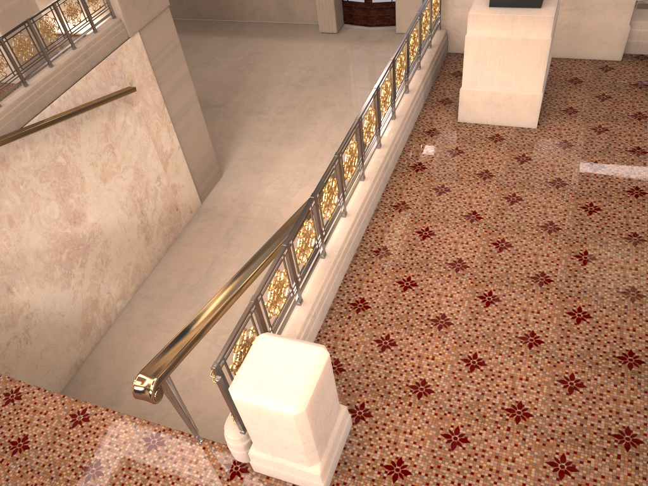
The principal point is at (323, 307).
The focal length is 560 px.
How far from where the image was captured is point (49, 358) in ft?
23.5

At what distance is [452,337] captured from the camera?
3604 millimetres

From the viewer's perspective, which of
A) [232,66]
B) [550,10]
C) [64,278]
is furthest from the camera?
[232,66]

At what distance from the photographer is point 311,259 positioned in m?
3.63

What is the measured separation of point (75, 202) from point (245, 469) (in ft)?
17.2

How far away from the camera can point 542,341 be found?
3500mm

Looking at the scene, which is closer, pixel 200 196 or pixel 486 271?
pixel 486 271

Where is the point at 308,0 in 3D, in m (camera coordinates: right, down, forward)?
(-0.38, -7.53, 13.69)

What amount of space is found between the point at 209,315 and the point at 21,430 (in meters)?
1.55

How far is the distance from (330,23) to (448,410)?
492 inches

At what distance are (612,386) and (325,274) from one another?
1.87 metres

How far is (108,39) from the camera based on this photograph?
7.08 m

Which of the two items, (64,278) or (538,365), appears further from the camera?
(64,278)

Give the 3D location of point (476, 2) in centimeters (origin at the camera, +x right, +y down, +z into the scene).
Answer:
(126, -251, 460)

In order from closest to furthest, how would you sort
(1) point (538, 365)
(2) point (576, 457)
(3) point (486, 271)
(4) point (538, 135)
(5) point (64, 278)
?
(2) point (576, 457), (1) point (538, 365), (3) point (486, 271), (4) point (538, 135), (5) point (64, 278)

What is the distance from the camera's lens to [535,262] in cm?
393

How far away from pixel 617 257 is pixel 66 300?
635cm

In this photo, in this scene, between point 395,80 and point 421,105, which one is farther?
point 421,105

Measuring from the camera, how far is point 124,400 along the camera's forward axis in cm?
725

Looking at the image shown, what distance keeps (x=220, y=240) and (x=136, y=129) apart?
2.11m

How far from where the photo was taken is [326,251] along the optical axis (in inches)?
153

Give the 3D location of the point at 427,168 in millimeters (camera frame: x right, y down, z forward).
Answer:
(889, -1194, 4790)

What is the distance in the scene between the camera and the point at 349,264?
415 cm
